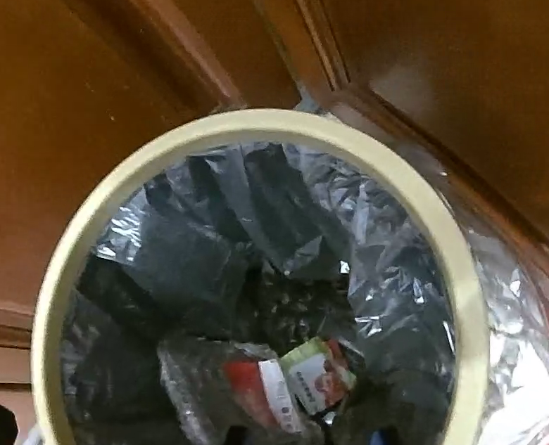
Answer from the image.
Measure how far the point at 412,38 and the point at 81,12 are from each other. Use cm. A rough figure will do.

18 cm.

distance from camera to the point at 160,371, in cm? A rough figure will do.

26 cm.

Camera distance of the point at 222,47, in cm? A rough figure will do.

31 cm.

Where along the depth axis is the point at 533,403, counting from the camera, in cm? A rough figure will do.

18 cm.

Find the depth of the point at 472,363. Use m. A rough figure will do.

0.14 m.

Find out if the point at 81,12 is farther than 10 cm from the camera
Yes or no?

Yes.

